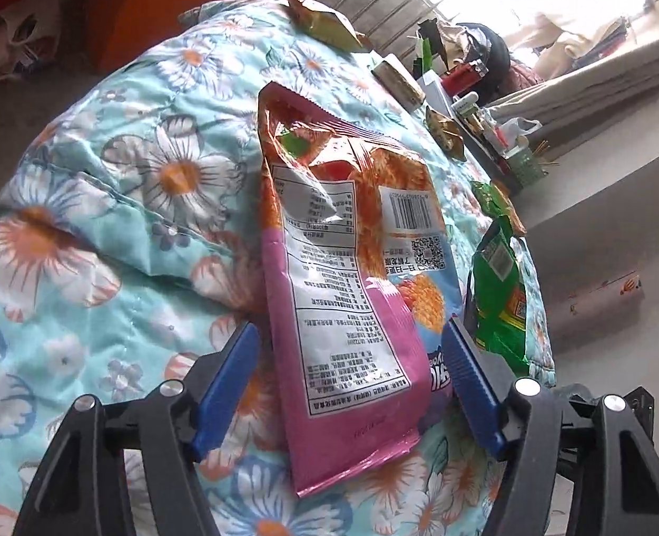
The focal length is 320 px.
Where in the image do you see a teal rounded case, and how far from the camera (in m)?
Not visible.
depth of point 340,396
0.130 meters.
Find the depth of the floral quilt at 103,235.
0.107 meters.
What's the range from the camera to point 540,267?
1.519 meters.
